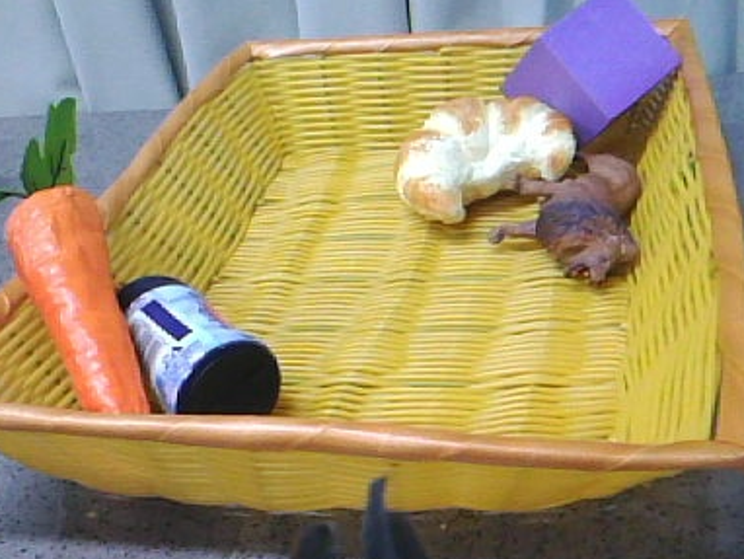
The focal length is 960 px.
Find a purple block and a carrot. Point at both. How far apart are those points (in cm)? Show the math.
Purple block: pixel (591, 67), depth ≈ 50.5 cm
Carrot: pixel (55, 228), depth ≈ 39.2 cm
Gap across the image ≈ 26.6 cm
Depth gap = 50.5 - 39.2 = 11.3 cm
Total distance = sqrt(gap across the image^2 + depth gap^2) = sqrt(26.6^2 + 11.3^2) = 28.9 cm
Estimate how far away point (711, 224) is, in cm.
37.2
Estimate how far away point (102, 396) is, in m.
0.357
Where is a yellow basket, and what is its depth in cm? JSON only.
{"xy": [452, 369], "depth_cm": 41.9}
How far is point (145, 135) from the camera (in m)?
0.744
